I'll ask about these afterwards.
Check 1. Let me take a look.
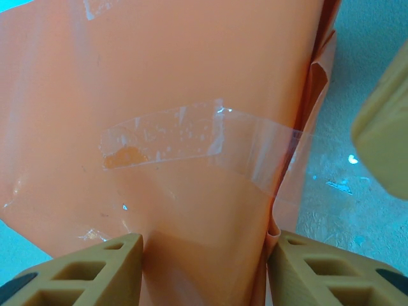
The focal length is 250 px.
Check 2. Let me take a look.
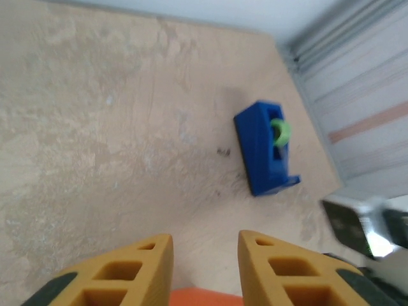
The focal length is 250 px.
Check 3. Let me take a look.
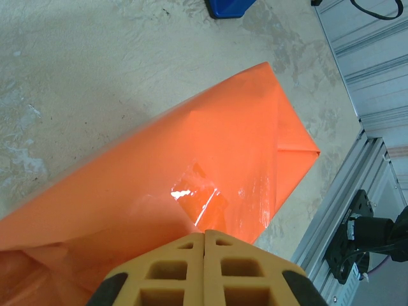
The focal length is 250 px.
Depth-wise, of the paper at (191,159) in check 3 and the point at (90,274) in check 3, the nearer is the point at (90,274) in check 3.
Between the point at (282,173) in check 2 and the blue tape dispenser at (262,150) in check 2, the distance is 4.7 cm.
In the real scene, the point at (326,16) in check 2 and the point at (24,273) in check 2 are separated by 82.2 cm, point to point.
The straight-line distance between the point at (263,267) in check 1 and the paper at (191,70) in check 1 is 6.9 cm.
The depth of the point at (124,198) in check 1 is 9.9 cm.
